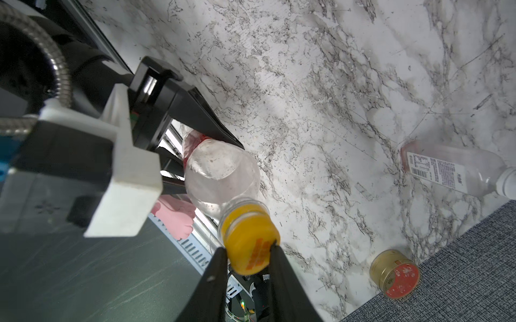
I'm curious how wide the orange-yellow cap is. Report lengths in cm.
approximately 2.6 centimeters
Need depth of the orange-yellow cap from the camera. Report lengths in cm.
approximately 8.6 centimeters
